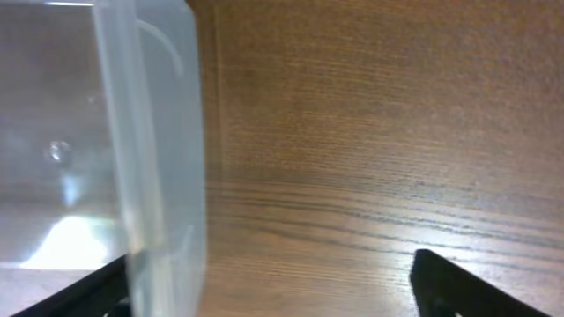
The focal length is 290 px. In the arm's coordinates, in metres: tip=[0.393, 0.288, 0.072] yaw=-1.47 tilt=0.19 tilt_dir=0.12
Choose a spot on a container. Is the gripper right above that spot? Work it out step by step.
Container: at (102, 195)
Spot straight below the gripper: (280, 182)
Offset right in the image ≈ -0.112 m
Offset up in the image ≈ -0.010 m
Image right, in the arm's axes = (cos(yaw), sin(yaw)) = (cos(-1.47), sin(-1.47)) = (0.101, -0.995)
Image up, in the arm's axes = (-sin(yaw), cos(yaw)) = (0.995, 0.101)
Move = offset right · image right + offset up · image up = -0.112 · (0.101, -0.995) + (-0.010) · (0.995, 0.101) = (-0.021, 0.110) m
Target = tip + move = (0.393, 0.288) + (-0.021, 0.110) = (0.372, 0.398) m
Distance to move = √((-0.021)² + 0.110²) = 0.112 m
Lined up (within 0.02 m)? 0.112 ≥ 0.02, so no
